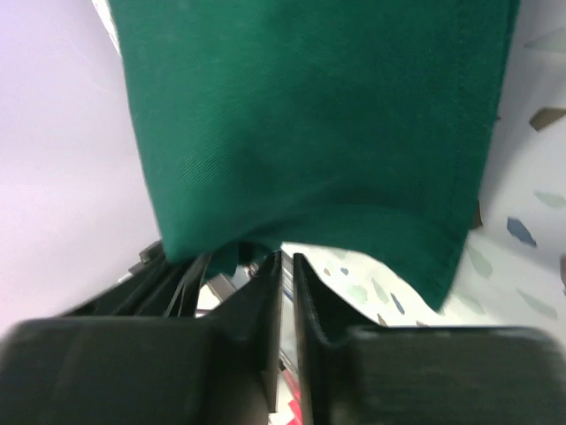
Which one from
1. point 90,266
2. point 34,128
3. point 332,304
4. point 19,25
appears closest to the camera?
point 332,304

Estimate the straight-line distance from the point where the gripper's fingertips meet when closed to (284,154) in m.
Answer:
0.049

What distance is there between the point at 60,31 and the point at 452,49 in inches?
24.31

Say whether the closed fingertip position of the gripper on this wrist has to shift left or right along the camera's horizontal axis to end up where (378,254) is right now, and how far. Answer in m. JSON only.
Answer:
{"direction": "right", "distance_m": 0.046}

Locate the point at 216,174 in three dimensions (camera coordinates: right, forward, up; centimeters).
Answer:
(-2.6, 12.1, 1.5)

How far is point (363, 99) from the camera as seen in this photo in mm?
109

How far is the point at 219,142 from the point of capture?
0.116 m

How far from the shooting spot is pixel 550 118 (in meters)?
0.091

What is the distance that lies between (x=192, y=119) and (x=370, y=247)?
10.4 cm

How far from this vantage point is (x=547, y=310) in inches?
4.94

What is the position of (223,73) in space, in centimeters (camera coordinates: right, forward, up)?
(-2.0, 10.6, 4.4)

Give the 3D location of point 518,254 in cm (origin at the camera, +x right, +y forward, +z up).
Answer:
(8.2, 12.3, -1.3)

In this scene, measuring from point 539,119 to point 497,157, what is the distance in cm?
1.8

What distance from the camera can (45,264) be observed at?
0.665 m

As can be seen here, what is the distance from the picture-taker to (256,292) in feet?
0.320

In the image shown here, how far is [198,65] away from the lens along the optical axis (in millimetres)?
110

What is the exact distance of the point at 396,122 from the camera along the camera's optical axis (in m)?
0.114

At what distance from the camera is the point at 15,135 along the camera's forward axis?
0.548 meters

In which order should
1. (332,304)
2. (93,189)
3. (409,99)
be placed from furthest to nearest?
(93,189)
(409,99)
(332,304)

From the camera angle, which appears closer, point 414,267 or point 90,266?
point 414,267

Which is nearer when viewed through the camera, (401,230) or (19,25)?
(401,230)

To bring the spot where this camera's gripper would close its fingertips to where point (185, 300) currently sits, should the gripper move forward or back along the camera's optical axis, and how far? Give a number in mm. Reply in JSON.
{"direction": "forward", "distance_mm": 54}

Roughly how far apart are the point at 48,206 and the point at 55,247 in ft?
0.286

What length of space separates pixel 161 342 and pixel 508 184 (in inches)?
4.57

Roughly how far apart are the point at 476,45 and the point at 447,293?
0.116 meters

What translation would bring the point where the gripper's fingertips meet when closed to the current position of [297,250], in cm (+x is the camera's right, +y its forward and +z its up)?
(0.9, 18.0, -1.2)

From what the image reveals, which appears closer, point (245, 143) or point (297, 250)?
point (245, 143)
